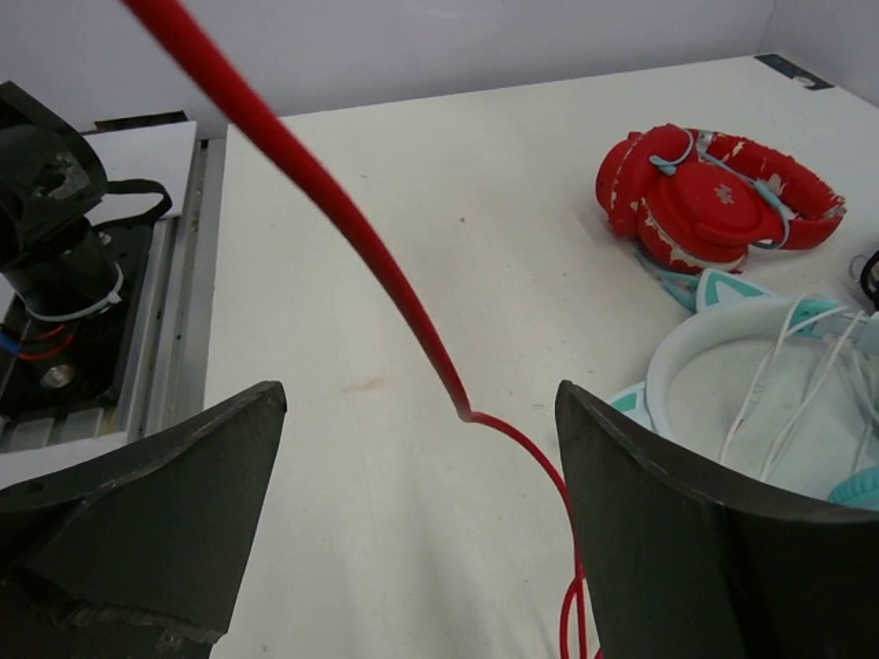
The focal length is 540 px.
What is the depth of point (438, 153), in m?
0.545
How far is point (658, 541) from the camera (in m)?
0.084
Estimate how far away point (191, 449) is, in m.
0.094
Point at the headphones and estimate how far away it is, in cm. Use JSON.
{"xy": [701, 195], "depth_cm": 37.2}
